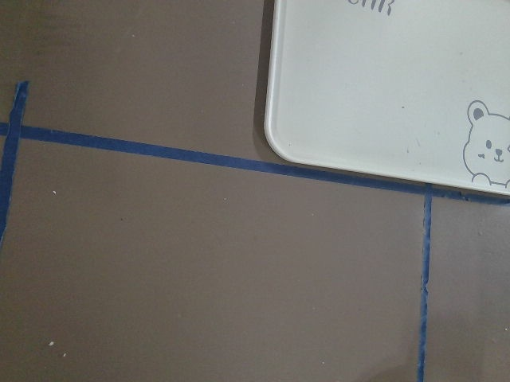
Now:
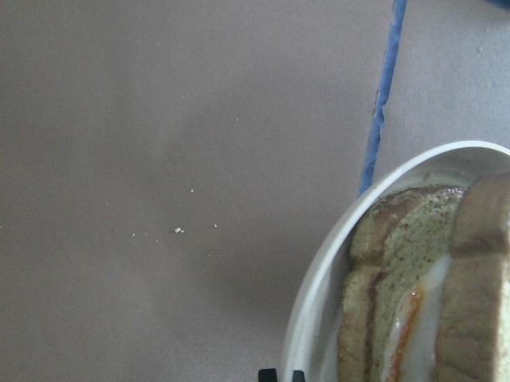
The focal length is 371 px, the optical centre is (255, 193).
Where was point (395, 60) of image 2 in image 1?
[429, 254]
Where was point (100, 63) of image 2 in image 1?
[270, 300]
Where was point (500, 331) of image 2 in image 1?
out of view
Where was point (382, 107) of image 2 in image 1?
[425, 285]
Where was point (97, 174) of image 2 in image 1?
[272, 366]
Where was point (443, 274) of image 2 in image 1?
out of view
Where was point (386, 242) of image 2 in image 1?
out of view
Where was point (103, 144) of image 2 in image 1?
[274, 347]
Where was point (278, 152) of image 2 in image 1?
[368, 329]
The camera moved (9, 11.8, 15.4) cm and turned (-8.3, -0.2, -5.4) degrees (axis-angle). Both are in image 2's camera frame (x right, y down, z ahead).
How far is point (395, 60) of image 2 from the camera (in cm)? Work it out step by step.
Match in image 1: (429, 254)
Lens distortion: small
Corrected for the turn = (429, 254) rotated by (8.3, 0.2, 5.4) degrees = (424, 216)
Parallax in y = 216 - 60 = 156 px
Pixels from centre = 216 - 193 = 23 px
Depth = (focal length * move down - pixels from centre * move ahead) / parallax = (371 * 11.8 - 23 * 15.4) / 156 = (4377.8 - 354.2) / 156 = 4023.6 / 156 = 25.8 cm
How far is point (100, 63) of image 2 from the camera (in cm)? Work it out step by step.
Match in image 1: (270, 300)
Lens distortion: small
Corrected for the turn = (270, 300) rotated by (8.3, 0.2, 5.4) degrees = (263, 245)
Parallax in y = 245 - 63 = 182 px
Pixels from centre = 245 - 193 = 52 px
Depth = (focal length * move down - pixels from centre * move ahead) / parallax = (371 * 11.8 - 52 * 15.4) / 182 = (4377.8 - 800.8) / 182 = 3577 / 182 = 19.7 cm
